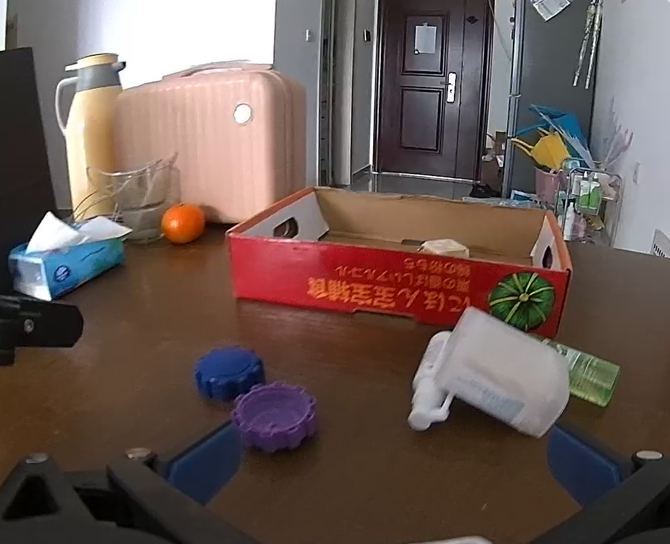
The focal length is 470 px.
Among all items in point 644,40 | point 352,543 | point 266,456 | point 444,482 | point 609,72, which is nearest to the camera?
point 352,543

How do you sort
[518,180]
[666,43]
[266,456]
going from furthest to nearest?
[518,180] > [666,43] > [266,456]

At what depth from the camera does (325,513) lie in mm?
238

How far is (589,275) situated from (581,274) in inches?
0.50

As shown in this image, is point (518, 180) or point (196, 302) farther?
point (518, 180)

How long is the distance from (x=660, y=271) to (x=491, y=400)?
18.60 inches

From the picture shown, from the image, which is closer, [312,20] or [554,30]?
[554,30]

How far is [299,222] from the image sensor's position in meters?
0.613

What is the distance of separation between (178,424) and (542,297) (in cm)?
31.3

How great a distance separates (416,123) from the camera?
4.753 m

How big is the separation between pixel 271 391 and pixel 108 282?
0.348 metres

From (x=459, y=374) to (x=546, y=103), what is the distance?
3009 mm

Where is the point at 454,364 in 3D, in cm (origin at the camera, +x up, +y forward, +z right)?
(-5.8, 28.9, 7.5)

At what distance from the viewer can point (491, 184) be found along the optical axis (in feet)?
13.604

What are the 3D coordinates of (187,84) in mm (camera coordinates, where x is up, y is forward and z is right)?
(281, 647, -226)

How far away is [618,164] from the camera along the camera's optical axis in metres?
1.938

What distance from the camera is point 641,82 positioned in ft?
5.268

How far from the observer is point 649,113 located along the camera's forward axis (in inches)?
59.15

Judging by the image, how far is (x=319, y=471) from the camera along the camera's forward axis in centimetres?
26.9

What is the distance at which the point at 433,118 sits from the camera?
15.324 ft

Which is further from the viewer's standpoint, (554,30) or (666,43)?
(554,30)

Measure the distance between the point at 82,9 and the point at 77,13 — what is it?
0.070 m

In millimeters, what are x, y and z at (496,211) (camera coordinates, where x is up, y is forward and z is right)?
(81, 588, 207)
